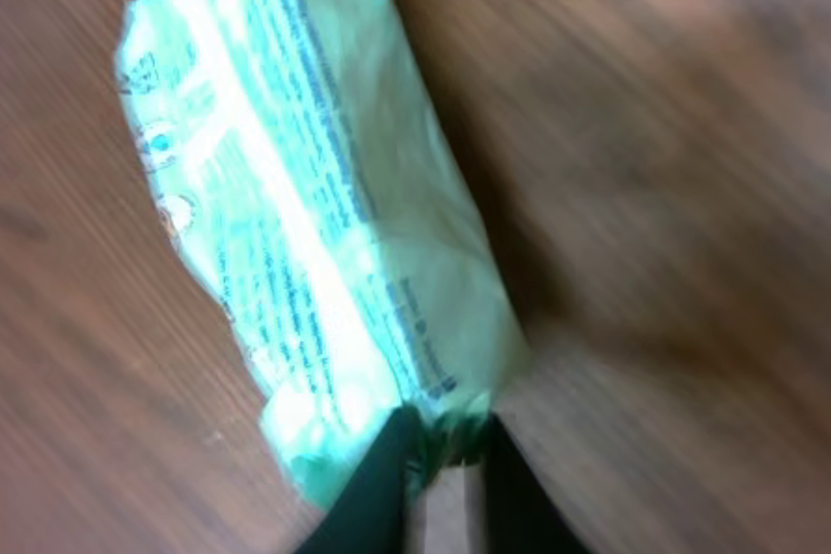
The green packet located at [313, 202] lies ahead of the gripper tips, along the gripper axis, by 10 millimeters.
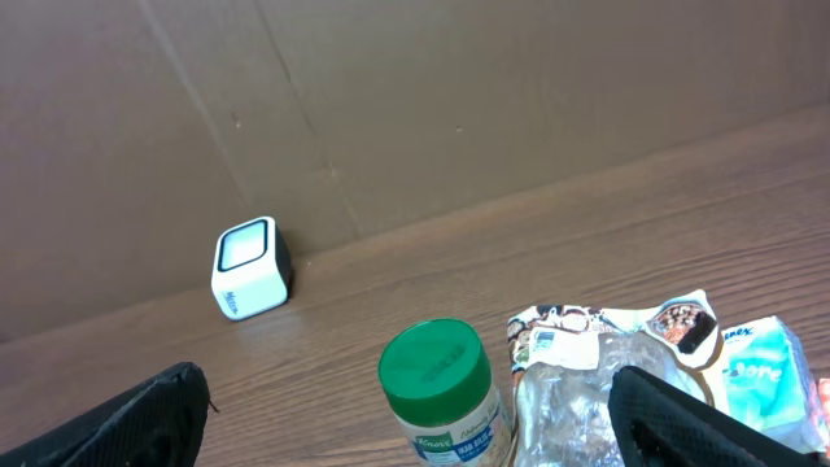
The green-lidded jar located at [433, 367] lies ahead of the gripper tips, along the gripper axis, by 114 millimeters.
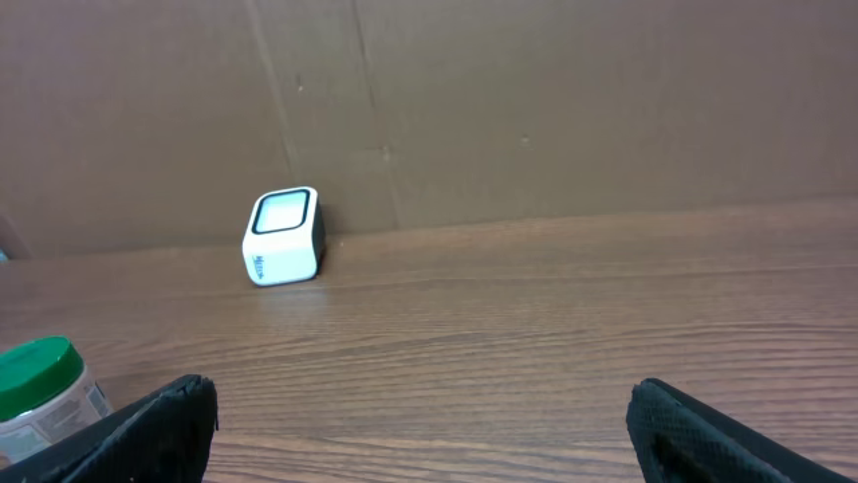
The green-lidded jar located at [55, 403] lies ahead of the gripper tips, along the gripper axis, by 166 millimeters.
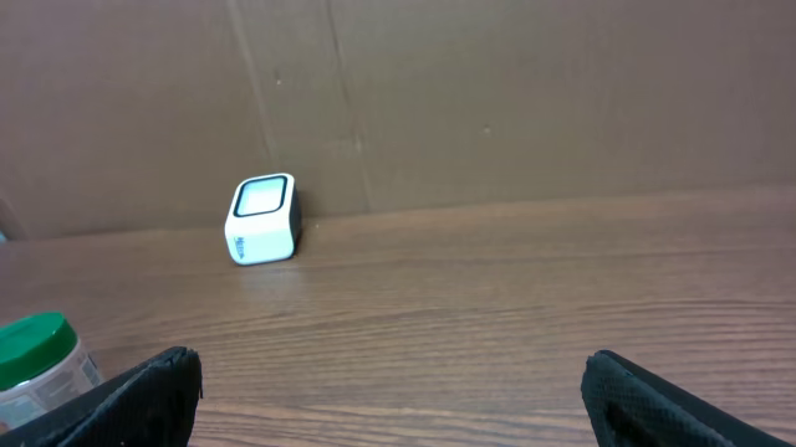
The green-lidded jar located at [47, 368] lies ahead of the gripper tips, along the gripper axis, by 166 millimeters.
